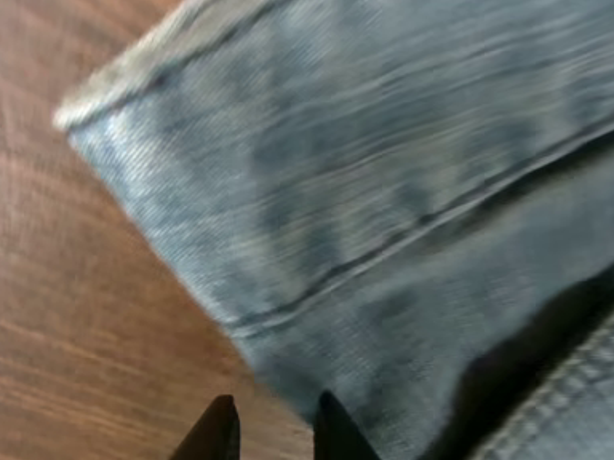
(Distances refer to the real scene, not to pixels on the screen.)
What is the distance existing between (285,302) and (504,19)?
0.057m

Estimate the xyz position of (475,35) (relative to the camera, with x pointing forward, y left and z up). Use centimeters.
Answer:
(7.7, -2.4, 2.8)

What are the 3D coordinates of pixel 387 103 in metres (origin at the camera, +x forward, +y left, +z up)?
(0.079, -0.012, 0.019)

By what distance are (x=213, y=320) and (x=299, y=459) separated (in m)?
0.044

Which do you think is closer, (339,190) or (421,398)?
(339,190)

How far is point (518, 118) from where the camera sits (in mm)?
83

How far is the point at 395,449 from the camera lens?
11.4cm

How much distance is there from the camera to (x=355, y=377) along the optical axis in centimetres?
10.4

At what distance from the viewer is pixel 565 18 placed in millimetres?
77

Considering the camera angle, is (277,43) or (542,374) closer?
(277,43)

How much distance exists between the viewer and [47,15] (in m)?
0.069

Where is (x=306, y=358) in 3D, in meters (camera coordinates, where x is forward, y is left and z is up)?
(0.100, 0.000, -0.025)

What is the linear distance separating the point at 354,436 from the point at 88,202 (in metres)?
0.055

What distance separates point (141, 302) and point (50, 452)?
0.046 meters

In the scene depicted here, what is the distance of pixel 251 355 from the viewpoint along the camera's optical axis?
9.9cm

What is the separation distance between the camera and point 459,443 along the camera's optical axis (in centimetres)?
11.7

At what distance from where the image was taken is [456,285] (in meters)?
0.097

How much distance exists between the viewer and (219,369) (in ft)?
0.333

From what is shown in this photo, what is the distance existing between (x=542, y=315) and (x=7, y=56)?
4.02 inches

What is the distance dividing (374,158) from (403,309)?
3.1 cm

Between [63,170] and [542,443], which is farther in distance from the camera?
[542,443]
